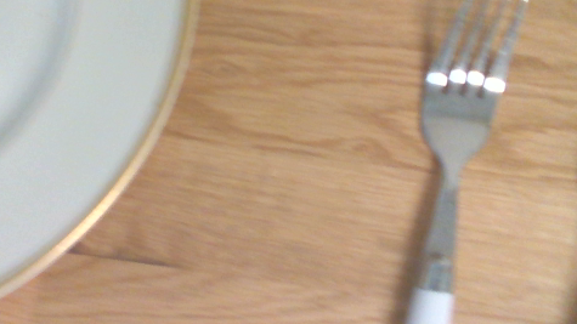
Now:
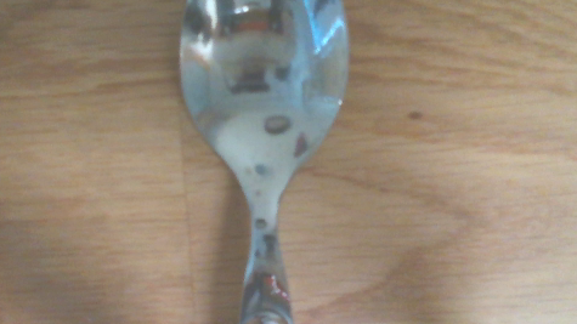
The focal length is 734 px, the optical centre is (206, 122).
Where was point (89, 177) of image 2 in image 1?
[521, 226]
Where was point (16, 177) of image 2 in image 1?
[480, 216]
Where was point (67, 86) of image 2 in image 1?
[521, 173]
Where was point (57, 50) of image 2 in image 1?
[521, 151]
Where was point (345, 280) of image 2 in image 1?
out of view
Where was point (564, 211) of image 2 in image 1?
out of view
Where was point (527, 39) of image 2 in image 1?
out of view
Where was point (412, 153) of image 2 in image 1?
out of view
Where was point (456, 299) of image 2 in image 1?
out of view
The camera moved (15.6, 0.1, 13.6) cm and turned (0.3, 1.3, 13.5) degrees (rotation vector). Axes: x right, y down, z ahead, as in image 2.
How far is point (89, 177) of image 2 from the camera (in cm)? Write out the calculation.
Match in image 1: (521, 226)
Lens distortion: small
Corrected for the turn = (521, 226) rotated by (-0.3, -1.3, -13.5) degrees = (518, 155)
Parallax in x = 518 - 89 = 429 px
Pixels from centre = 518 - 206 = 312 px
Depth = (focal length * move right - pixels from centre * move ahead) / parallax = (734 * 15.6 - 312 * 13.6) / 429 = (11450.4 - 4243.2) / 429 = 7207.2 / 429 = 16.8 cm
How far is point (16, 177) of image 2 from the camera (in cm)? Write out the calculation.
Match in image 1: (480, 216)
Lens distortion: small
Corrected for the turn = (480, 216) rotated by (-0.3, -1.3, -13.5) degrees = (476, 155)
Parallax in x = 476 - 16 = 460 px
Pixels from centre = 476 - 206 = 270 px
Depth = (focal length * move right - pixels from centre * move ahead) / parallax = (734 * 15.6 - 270 * 13.6) / 460 = (11450.4 - 3672) / 460 = 7778.4 / 460 = 16.9 cm
